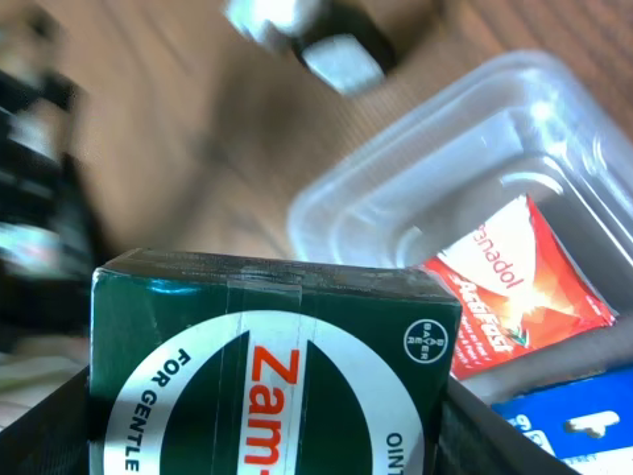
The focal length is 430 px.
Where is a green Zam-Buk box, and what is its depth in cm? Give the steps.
Location: (272, 360)
Edges: (92, 361), (448, 372)
Size in pixels = √((448 − 92)² + (372 − 361)²) = 356 px
Actual size ≈ 6.1 cm
Depth = focal length × actual size ÷ size in pixels = 430 × 6.1 ÷ 356 = 7.4 cm
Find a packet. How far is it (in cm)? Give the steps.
Location: (509, 272)
Edges: (487, 221), (535, 350)
Size in pixels = √((535 − 487)² + (350 − 221)²) = 138 px
Actual size ≈ 6.4 cm
Depth = focal length × actual size ÷ size in pixels = 430 × 6.4 ÷ 138 = 19.9 cm
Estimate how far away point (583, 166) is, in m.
0.224
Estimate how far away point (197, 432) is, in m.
0.075
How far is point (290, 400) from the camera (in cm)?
7.4
